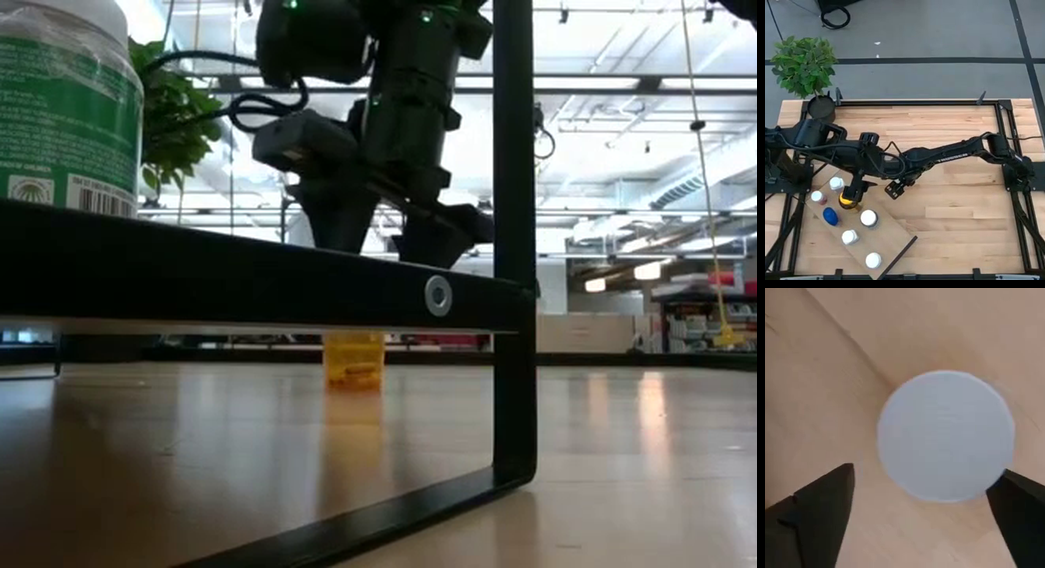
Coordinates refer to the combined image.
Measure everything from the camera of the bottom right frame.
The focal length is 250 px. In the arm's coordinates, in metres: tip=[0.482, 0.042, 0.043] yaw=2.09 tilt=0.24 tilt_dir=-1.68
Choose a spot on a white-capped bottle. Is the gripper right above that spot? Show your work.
White-capped bottle: at (946, 436)
Going straight down, the gripper lands at: (923, 472)
Gap right in the image ≈ 0.009 m
Gap up in the image ≈ 0.022 m
Image right, in the arm's axes = (cos(yaw), sin(yaw)) = (cos(2.09), sin(2.09)) = (-0.496, 0.868)
Image up, in the arm's axes = (-sin(yaw), cos(yaw)) = (-0.868, -0.496)
Move = gap right * image right + gap up * image up = 0.009 * (-0.496, 0.868) + 0.022 * (-0.868, -0.496) = (-0.024, -0.003) m
Goal = tip + move = (0.482, 0.042) + (-0.024, -0.003) = (0.458, 0.039) m
Distance to move = sqrt((-0.024)^2 + (-0.003)^2) = 0.024 m
Lined up (within 0.02 m)? 0.024 >= 0.02, so no
